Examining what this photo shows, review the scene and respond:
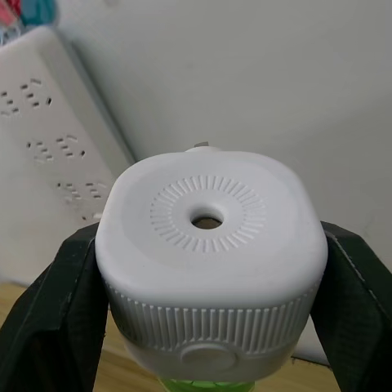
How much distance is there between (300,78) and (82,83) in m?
0.148

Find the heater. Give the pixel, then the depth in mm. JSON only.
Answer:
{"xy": [208, 245], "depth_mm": 74}

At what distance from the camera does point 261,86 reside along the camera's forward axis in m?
0.212

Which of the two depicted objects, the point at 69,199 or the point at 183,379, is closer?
the point at 183,379

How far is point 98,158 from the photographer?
0.828 feet

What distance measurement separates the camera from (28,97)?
23.1cm

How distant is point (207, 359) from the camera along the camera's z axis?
75 millimetres

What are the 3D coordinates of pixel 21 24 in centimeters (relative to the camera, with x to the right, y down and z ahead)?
(-13.1, -12.8, 22.8)

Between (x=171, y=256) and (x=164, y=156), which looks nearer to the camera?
(x=171, y=256)

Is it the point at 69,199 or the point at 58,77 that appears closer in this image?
the point at 58,77

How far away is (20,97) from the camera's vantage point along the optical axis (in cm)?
23.3

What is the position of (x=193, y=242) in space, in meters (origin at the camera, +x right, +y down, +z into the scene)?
(-0.001, 0.011, 0.075)

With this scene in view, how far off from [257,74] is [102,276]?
0.177 meters

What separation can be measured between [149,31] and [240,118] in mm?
85

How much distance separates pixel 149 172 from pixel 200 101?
0.491ft

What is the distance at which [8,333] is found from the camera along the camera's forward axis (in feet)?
0.183

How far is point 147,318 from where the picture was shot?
0.069m

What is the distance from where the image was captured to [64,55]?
0.213 metres
